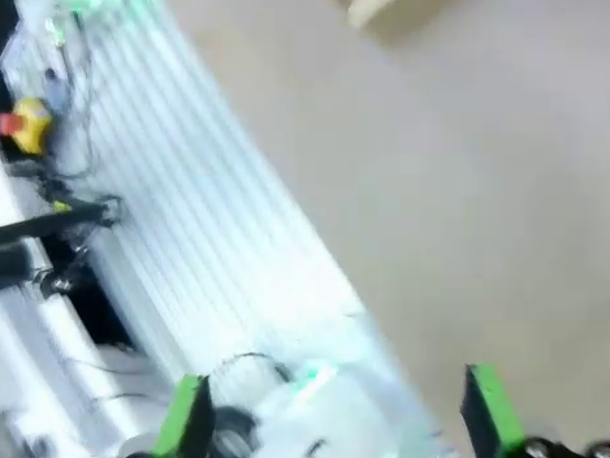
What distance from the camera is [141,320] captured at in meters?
0.771

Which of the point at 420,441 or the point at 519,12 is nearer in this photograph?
the point at 519,12

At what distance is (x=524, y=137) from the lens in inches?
12.55

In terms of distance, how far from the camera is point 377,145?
37.5cm

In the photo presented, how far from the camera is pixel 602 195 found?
0.299m

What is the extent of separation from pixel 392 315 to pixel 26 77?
843mm

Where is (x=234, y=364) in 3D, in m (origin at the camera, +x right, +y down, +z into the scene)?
(-0.107, 0.204, 0.683)

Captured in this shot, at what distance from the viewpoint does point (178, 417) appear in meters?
0.117

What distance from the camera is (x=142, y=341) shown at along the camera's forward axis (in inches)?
30.71

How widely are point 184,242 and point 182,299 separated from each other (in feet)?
0.311

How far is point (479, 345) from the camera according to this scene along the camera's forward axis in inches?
14.44

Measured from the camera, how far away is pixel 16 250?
2.275ft

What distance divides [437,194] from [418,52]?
113mm

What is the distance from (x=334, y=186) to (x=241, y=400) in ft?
1.419

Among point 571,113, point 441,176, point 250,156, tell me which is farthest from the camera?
point 250,156

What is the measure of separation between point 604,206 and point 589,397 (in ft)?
0.531

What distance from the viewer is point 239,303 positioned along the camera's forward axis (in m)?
0.653

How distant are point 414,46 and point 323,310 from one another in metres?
0.352

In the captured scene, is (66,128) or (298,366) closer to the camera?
(298,366)

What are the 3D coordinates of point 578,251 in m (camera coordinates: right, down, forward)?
(0.207, 0.016, 0.315)

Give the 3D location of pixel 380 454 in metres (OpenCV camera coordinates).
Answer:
(0.091, 0.274, 0.520)

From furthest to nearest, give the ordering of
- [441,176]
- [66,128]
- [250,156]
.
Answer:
[66,128], [250,156], [441,176]

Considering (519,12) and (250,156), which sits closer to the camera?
(519,12)
